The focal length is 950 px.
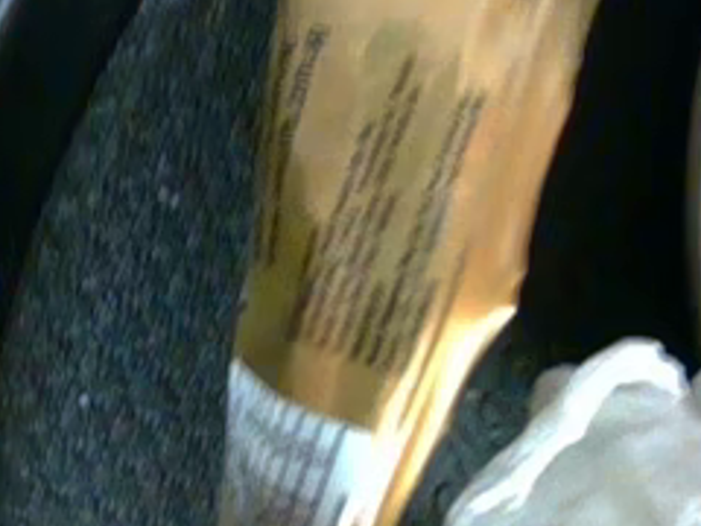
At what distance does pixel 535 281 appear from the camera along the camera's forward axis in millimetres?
125

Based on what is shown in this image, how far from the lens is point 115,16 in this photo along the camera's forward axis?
0.366 ft

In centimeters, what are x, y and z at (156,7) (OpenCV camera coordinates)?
(-2.3, -3.0, 11.4)

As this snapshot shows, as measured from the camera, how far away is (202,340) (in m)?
0.120

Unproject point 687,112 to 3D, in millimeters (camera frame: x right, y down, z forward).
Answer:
(42, -19, 125)

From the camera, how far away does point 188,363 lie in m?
0.120

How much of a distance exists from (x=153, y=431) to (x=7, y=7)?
0.054 metres

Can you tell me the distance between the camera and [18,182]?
109 millimetres

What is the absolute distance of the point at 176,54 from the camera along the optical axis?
11.5 cm

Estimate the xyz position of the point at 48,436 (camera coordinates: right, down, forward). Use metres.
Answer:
(-0.039, 0.022, 0.118)

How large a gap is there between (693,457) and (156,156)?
69 millimetres

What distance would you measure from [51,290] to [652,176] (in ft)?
0.254

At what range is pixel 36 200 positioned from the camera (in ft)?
0.373

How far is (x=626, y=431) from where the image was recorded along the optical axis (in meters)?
0.097

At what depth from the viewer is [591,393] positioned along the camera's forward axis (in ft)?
0.328

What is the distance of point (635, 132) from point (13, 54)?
75mm

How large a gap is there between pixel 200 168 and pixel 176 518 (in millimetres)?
46
